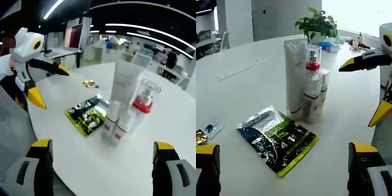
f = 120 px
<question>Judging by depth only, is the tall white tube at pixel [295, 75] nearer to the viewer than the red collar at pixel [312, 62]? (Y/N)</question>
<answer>Y</answer>
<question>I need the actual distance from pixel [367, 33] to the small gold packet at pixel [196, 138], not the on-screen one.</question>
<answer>Roughly 2.617 meters.</answer>
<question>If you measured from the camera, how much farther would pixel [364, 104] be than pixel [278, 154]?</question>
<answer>by 0.134 meters</answer>
